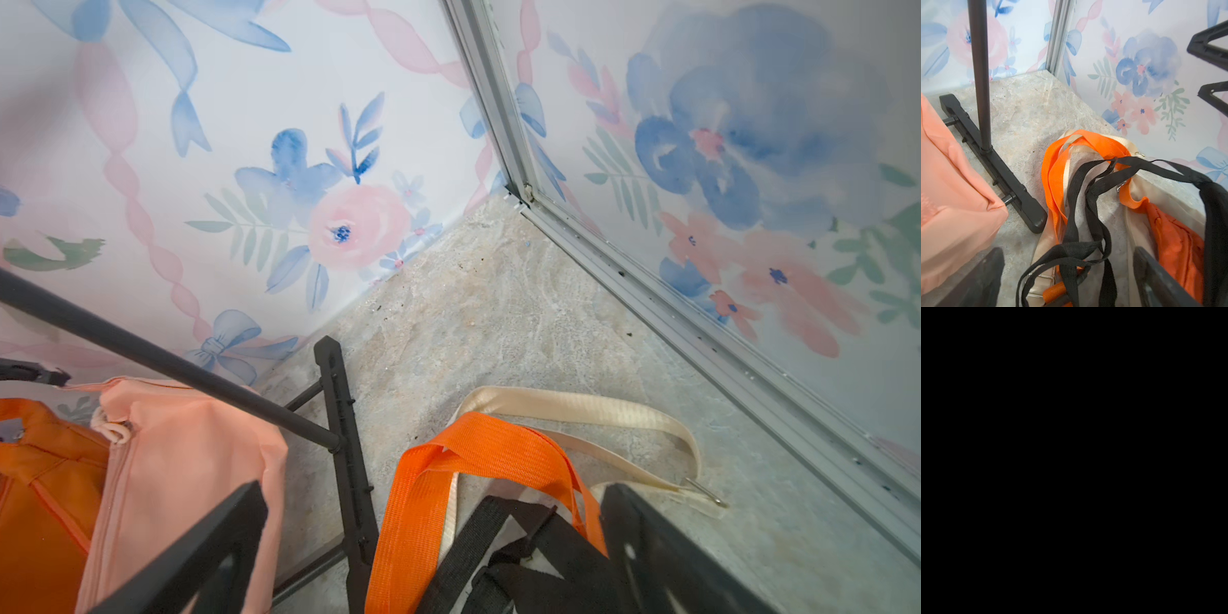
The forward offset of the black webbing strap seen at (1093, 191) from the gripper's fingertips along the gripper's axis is 19.8 centimetres.
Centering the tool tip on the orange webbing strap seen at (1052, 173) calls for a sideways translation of 2.9 centimetres left.
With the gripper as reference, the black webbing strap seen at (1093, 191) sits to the right.
